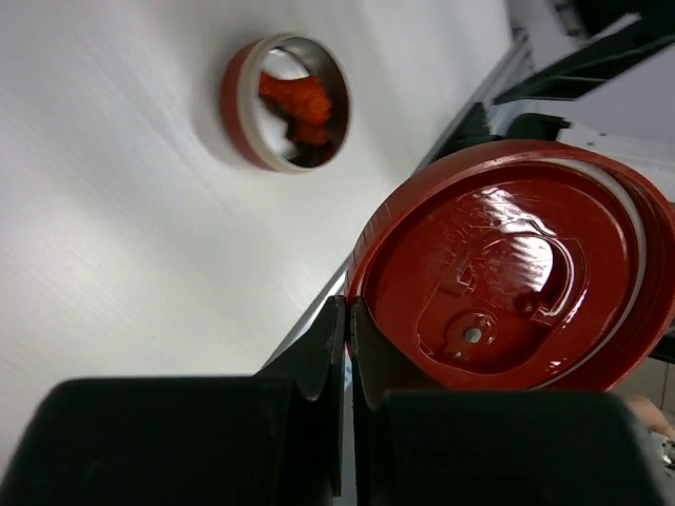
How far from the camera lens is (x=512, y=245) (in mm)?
141

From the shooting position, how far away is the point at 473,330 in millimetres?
154

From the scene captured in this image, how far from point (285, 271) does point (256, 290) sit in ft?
0.13

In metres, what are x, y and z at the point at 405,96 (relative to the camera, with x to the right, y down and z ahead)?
(0.080, -0.201, 0.524)

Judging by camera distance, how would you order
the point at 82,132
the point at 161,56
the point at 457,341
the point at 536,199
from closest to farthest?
the point at 536,199 < the point at 457,341 < the point at 82,132 < the point at 161,56

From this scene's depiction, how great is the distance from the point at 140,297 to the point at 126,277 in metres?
0.02

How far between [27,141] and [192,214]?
0.12 metres

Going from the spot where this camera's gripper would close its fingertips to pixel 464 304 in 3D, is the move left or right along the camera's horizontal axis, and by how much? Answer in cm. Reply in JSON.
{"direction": "right", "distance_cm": 4.3}

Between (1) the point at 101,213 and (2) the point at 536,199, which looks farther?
(1) the point at 101,213

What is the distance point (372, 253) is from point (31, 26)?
268 mm

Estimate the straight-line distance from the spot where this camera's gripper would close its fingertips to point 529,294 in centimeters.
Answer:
6.8

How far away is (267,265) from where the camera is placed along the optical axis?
0.41 metres

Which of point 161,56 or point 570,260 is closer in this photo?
point 570,260

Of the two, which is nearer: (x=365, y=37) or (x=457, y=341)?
(x=457, y=341)

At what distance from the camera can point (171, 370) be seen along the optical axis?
35.7 centimetres

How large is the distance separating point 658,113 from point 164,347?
0.86 meters

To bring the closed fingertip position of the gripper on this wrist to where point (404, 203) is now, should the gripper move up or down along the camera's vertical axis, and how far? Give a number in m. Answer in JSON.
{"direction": "up", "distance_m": 0.034}

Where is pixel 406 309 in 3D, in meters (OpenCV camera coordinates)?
(0.023, 0.020, 0.149)

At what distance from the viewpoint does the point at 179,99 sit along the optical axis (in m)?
0.32

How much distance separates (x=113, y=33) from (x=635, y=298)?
0.34 m

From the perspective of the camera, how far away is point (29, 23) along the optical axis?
0.25 m

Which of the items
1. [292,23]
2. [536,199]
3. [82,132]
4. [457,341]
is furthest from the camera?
[292,23]

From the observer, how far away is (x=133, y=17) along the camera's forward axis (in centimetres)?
28.5

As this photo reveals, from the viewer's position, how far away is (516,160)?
0.389ft

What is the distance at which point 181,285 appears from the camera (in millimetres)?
350

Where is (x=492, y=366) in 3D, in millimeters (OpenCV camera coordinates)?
(59, 44, 162)

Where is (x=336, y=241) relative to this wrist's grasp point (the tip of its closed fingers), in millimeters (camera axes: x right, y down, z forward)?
(-8, -33, 332)
